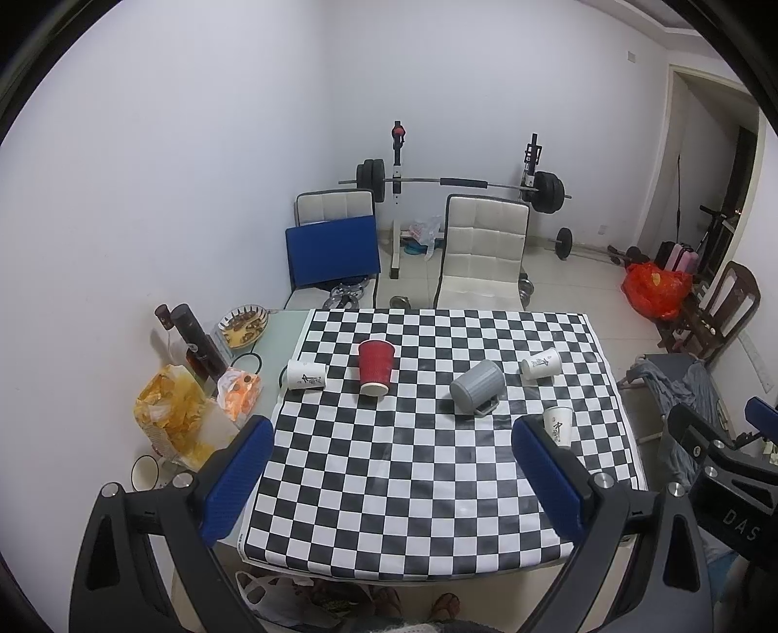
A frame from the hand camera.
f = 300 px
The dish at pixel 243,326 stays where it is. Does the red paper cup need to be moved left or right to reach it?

left

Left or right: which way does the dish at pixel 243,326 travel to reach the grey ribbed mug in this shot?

right

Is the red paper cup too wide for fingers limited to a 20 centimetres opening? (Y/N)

N

